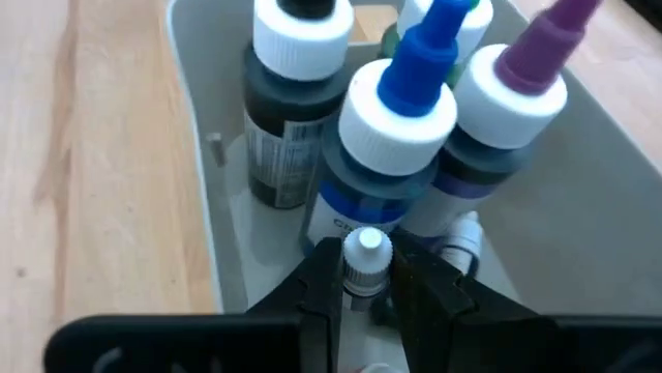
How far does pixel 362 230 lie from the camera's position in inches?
3.59

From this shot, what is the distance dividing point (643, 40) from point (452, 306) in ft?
1.293

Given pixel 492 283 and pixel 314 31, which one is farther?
pixel 492 283

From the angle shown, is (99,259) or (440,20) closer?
(440,20)

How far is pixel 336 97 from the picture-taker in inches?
4.28

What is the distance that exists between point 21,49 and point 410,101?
23.9cm

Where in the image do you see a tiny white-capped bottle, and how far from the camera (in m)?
[368,254], 0.089 m

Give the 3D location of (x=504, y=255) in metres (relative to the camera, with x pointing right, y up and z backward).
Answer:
(0.086, -0.033, -0.167)

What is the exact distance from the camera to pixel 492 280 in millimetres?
162

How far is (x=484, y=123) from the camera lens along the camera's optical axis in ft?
0.289

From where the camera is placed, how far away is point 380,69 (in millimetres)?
82

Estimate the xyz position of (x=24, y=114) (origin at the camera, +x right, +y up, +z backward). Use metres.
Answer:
(-0.159, 0.038, -0.172)

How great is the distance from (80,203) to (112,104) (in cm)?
6.2

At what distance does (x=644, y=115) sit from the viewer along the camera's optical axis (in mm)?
252

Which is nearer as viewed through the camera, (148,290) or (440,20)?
(440,20)

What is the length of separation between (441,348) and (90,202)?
0.162 m

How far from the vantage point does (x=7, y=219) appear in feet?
0.476

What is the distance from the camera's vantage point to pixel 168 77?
0.200m
